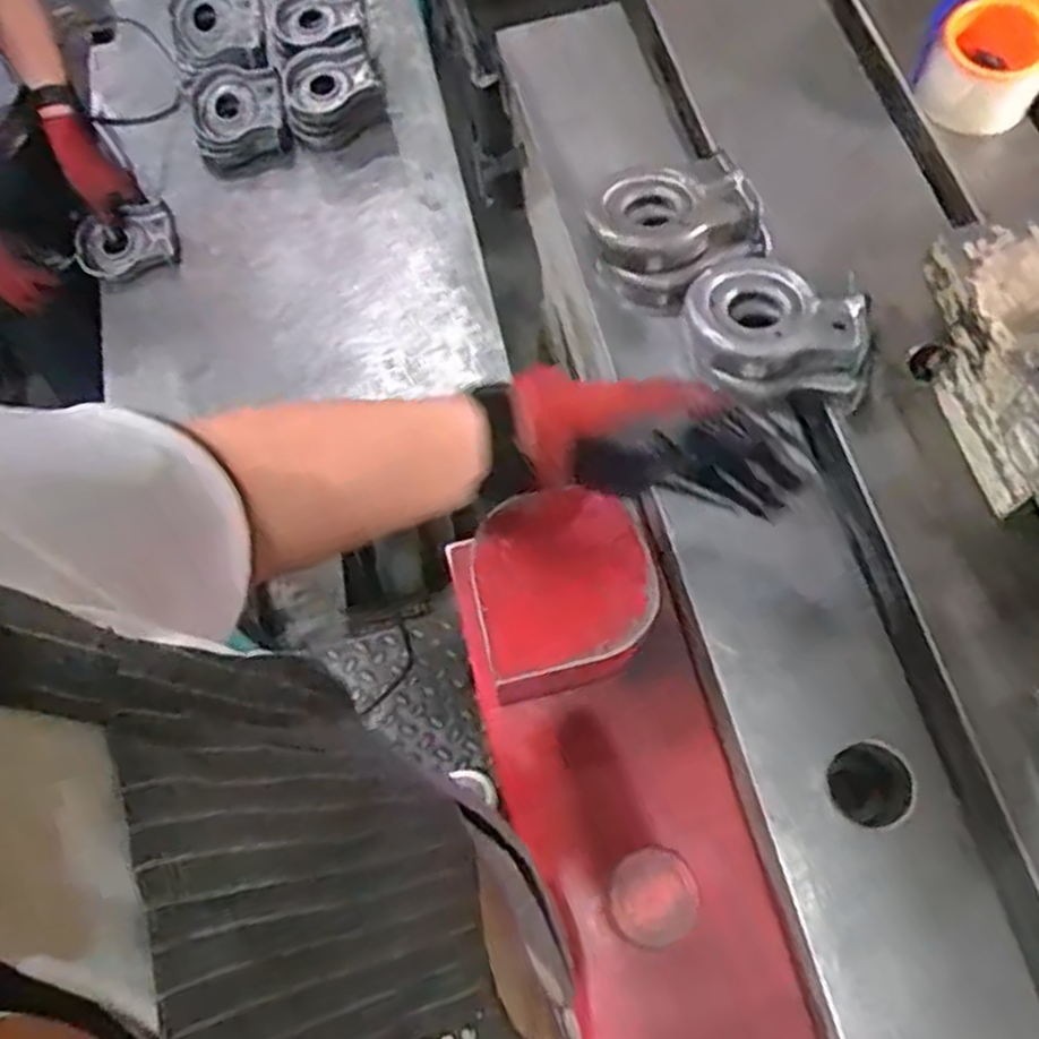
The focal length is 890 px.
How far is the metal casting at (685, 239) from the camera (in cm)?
69.7
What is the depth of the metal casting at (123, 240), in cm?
117.7
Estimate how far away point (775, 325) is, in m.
0.631
